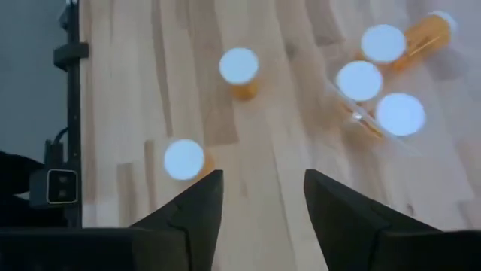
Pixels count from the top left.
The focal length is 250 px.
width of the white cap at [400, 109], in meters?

I'd estimate 0.046 m.

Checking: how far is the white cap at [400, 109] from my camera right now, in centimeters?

About 24.6 cm.

